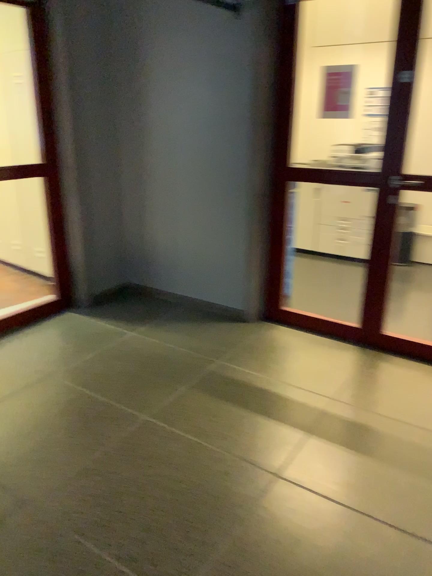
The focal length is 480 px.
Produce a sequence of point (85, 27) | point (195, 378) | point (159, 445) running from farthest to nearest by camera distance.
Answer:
1. point (85, 27)
2. point (195, 378)
3. point (159, 445)

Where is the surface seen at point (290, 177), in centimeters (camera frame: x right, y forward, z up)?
(50, 315, 69)

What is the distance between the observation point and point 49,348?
3.04 meters

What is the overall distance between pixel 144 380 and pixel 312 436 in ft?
3.25

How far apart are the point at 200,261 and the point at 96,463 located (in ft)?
6.22

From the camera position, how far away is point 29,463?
6.67 ft

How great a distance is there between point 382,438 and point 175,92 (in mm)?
2582

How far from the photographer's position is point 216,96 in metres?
3.19

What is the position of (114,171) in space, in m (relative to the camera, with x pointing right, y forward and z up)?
(-0.79, 3.78, 0.88)

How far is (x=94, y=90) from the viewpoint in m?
3.48

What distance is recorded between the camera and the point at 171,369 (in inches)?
111

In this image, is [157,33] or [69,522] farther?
[157,33]

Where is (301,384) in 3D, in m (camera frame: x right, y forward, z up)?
(0.48, 2.66, -0.57)

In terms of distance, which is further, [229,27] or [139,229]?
[139,229]

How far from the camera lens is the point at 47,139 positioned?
3324mm

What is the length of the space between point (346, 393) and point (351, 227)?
8.94 feet

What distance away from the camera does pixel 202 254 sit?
361 centimetres

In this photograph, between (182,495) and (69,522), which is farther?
(182,495)

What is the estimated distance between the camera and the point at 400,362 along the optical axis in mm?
2928

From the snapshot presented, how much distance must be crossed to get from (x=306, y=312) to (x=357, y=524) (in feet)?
5.71

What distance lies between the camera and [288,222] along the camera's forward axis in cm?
326

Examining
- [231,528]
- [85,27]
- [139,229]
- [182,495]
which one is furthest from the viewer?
[139,229]

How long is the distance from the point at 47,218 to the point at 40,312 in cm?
69
